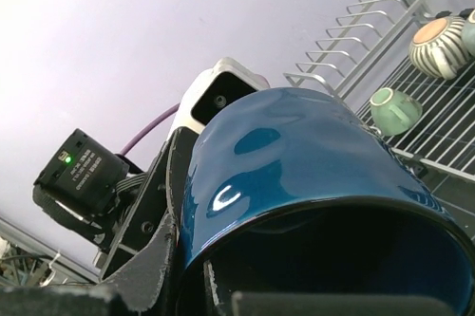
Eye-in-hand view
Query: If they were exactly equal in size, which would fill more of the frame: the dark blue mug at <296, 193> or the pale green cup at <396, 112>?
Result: The dark blue mug.
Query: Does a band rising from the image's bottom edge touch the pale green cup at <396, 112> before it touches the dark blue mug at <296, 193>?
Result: No.
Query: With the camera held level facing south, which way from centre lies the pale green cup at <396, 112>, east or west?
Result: West.
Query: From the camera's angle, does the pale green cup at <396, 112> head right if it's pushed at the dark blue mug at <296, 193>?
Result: No.
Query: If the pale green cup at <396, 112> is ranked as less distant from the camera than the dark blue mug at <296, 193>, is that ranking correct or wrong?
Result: Wrong.
